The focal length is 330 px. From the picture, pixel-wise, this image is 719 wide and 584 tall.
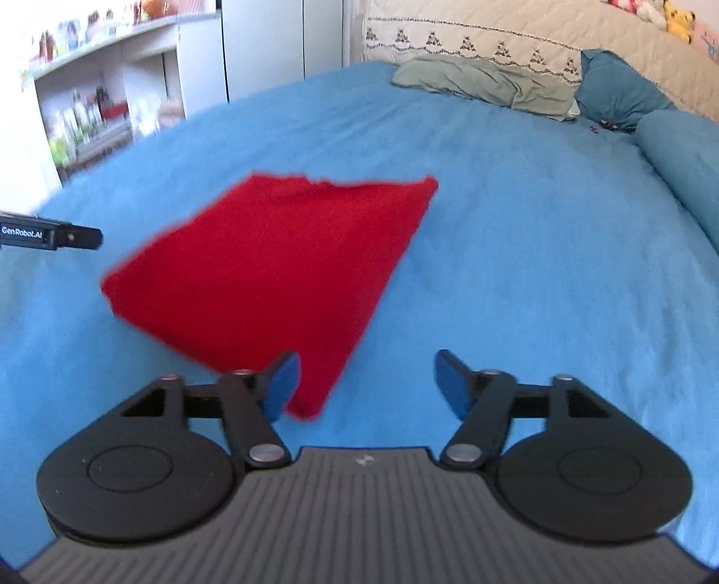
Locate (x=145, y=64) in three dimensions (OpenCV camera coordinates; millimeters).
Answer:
(-796, -800, 804)

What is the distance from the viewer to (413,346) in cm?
21.9

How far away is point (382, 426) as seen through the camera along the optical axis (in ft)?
0.565

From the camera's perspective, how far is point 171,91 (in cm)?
93.8

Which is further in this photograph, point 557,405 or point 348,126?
point 348,126

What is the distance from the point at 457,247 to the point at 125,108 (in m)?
1.265

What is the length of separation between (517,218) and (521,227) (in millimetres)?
26

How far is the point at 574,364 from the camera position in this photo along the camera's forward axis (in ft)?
0.666

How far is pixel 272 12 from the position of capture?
88.4 cm

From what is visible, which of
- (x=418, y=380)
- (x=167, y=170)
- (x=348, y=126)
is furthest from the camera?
(x=348, y=126)

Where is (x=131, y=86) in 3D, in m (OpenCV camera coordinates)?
(-0.834, -0.708, 0.806)

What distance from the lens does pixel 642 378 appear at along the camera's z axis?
7.39 inches

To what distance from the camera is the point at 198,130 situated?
2.034 ft

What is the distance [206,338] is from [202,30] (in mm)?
1004

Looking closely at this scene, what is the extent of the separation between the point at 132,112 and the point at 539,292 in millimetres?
1317

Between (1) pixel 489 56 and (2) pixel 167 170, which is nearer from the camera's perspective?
(2) pixel 167 170

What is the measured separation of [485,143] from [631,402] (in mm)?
589

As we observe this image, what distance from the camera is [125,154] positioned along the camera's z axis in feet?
1.730

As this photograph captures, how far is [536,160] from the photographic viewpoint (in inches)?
22.33

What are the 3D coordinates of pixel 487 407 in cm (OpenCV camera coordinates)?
(2.9, 3.0, 7.3)

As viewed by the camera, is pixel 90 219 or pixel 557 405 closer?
pixel 557 405

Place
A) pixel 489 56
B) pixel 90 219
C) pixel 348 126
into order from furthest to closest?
pixel 489 56
pixel 348 126
pixel 90 219

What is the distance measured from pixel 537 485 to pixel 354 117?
0.792 meters
